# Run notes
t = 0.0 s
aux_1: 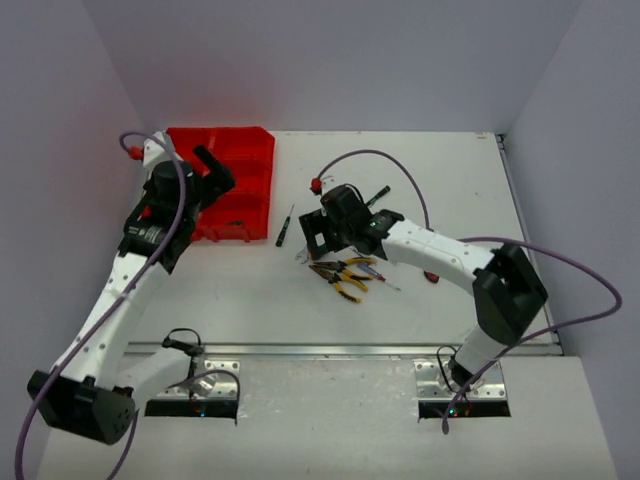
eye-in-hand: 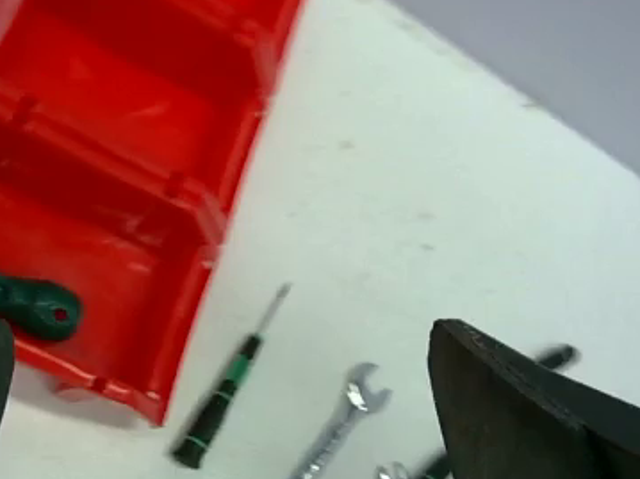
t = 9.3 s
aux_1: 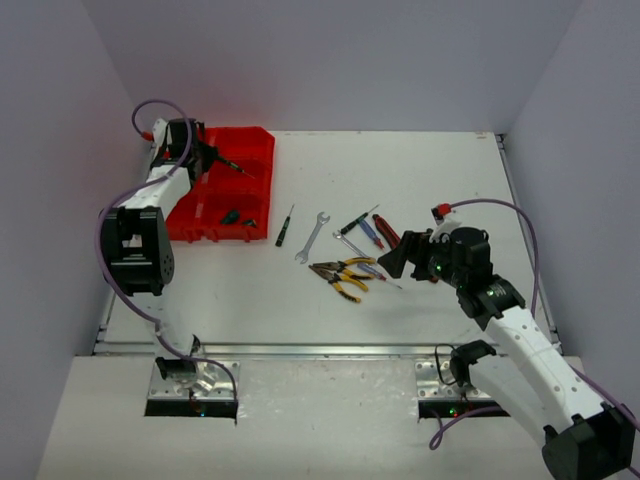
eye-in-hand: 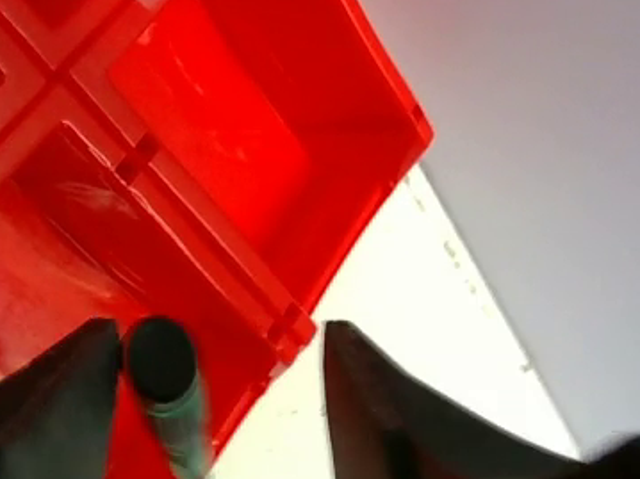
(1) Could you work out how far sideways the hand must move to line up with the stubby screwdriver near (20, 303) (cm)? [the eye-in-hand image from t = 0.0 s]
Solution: 11.5 to the left
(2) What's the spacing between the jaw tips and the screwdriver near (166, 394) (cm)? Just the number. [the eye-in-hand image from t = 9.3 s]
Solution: 2.8
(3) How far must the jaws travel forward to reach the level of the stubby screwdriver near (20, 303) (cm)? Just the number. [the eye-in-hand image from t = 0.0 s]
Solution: 13.5
